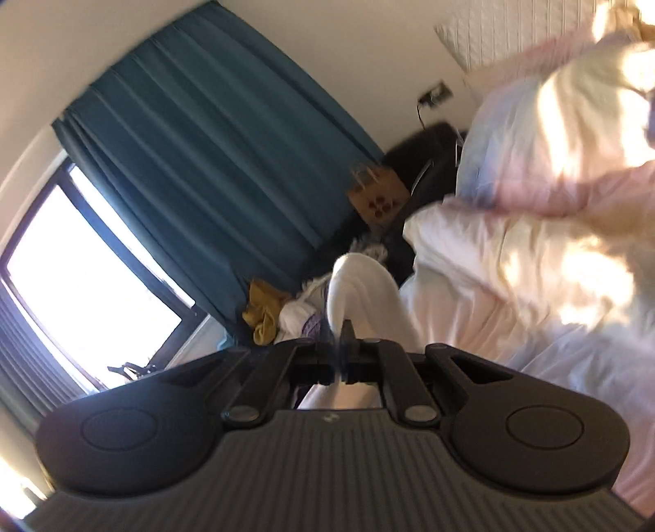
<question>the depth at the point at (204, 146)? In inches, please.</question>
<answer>approximately 58.8 inches</answer>
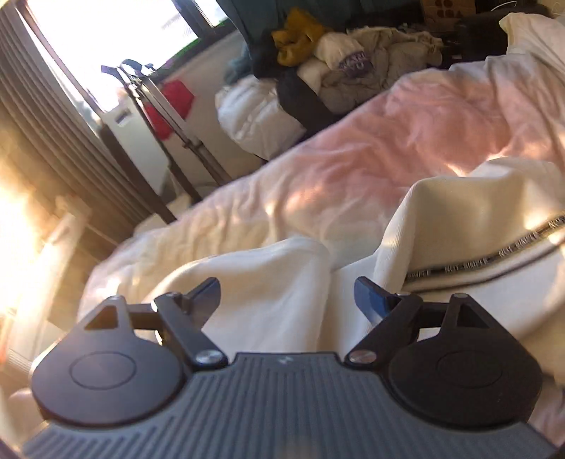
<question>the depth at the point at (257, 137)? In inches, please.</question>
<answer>approximately 33.0 inches</answer>
